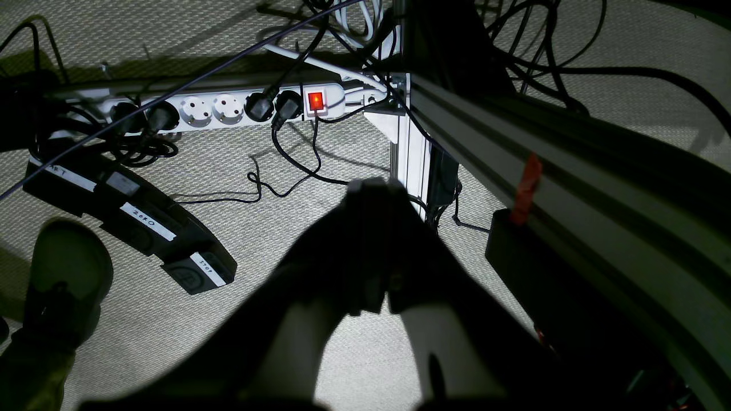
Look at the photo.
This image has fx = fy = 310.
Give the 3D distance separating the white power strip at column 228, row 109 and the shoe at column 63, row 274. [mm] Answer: 475 mm.
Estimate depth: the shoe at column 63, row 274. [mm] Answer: 567 mm.
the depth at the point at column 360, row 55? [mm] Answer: 461 mm.
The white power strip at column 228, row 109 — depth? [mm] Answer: 433 mm.
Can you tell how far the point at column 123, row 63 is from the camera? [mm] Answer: 447 mm.
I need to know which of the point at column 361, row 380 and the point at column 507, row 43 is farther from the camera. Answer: The point at column 361, row 380.
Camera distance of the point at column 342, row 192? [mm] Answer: 619 mm.
